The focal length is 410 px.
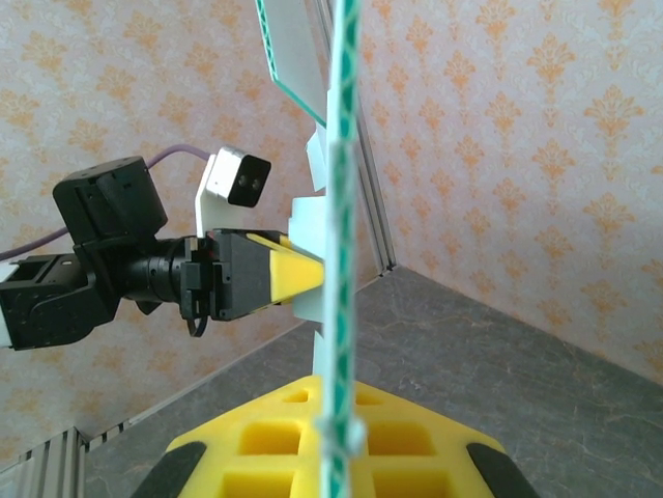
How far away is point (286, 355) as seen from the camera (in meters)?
0.770

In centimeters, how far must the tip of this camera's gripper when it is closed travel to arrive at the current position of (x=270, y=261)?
18.7

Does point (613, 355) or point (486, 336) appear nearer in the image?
point (613, 355)

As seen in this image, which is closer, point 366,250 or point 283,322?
point 283,322

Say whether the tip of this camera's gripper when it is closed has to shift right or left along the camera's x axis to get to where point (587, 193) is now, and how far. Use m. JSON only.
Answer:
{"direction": "right", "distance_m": 0.316}

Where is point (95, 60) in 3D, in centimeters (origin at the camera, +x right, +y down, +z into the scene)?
(-34.6, -26.6, 57.8)

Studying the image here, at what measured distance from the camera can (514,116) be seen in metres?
0.547

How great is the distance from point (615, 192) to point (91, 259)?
55.5 cm

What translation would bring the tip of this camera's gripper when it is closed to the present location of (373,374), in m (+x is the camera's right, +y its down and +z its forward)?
(0.062, 0.176, 0.575)

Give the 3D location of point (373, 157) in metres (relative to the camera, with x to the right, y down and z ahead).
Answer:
(0.082, -0.193, 0.884)

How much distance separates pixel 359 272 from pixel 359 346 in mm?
272

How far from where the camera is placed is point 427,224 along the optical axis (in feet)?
2.691

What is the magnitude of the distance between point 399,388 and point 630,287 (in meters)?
0.343

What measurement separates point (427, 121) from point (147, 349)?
0.668 meters

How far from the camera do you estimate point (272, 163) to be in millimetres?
800

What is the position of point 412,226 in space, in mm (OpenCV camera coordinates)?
(165, -40, 868)

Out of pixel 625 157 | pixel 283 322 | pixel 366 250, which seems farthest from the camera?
pixel 366 250

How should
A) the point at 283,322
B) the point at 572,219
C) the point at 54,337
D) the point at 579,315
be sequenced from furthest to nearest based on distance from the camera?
the point at 283,322 → the point at 579,315 → the point at 572,219 → the point at 54,337

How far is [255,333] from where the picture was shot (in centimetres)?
88.5

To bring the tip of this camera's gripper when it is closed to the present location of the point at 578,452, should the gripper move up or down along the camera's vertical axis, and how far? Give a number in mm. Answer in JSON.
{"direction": "down", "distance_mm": 209}

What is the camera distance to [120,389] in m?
0.769

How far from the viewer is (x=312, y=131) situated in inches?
32.39

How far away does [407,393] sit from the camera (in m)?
0.615

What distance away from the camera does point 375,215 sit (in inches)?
36.97

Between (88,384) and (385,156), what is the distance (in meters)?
0.719
